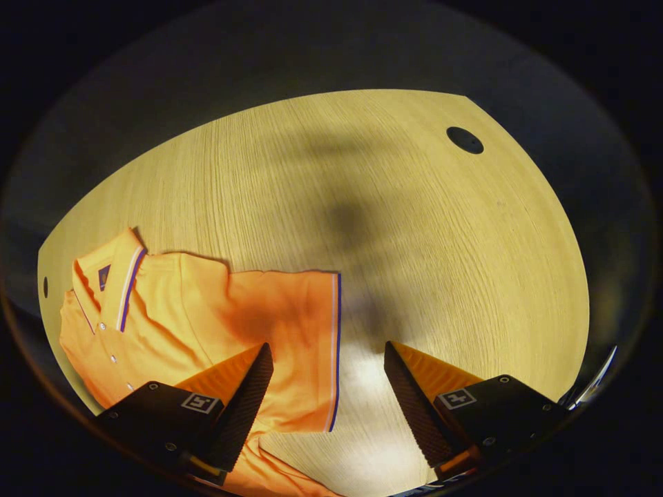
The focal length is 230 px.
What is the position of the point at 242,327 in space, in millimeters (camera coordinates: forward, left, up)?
(148, 67, -68)

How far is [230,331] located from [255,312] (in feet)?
0.09

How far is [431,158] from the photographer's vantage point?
7.49 inches

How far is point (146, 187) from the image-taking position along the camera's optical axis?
18.4cm

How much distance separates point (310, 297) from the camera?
15.6cm

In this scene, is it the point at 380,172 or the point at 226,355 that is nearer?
the point at 226,355

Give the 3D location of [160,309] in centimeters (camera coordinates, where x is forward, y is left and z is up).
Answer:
(14.7, 15.1, -6.1)

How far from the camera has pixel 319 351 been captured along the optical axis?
145 mm

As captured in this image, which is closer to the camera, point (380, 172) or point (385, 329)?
point (385, 329)

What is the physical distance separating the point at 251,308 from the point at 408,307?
11.7 cm

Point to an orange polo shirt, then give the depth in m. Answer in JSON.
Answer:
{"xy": [182, 324], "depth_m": 0.145}

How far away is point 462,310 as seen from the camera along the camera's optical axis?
0.15 m

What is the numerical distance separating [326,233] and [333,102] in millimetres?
196

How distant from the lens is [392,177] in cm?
18.2

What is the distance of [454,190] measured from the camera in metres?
0.18

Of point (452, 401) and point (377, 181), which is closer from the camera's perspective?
point (452, 401)

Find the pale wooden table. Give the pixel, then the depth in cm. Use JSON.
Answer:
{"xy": [417, 228], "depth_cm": 17.0}

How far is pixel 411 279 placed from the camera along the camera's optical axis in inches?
6.26

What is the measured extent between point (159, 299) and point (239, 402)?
13.9 cm
